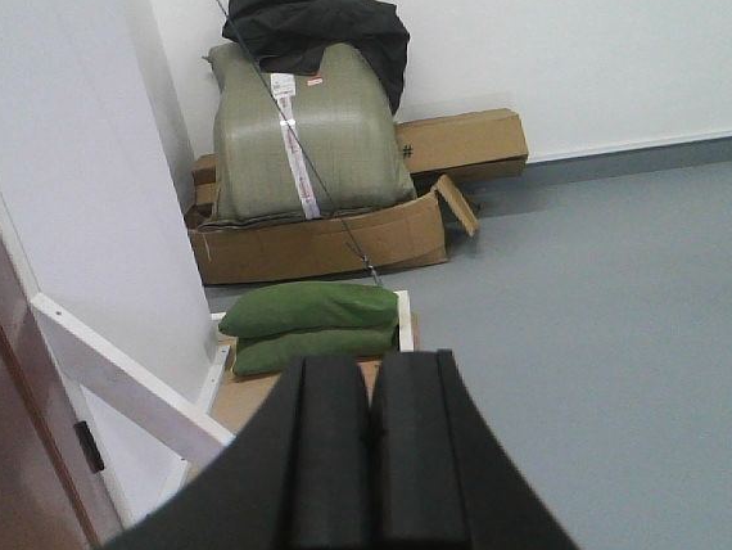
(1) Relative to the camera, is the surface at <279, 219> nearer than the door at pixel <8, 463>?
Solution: no
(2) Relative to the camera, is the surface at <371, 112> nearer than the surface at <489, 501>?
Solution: no
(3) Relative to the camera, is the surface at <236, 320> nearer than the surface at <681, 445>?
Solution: no
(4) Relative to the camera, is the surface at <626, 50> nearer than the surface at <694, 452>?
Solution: no
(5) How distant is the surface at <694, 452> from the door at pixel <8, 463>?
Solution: 3.9ft
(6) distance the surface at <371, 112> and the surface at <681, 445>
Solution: 4.1ft
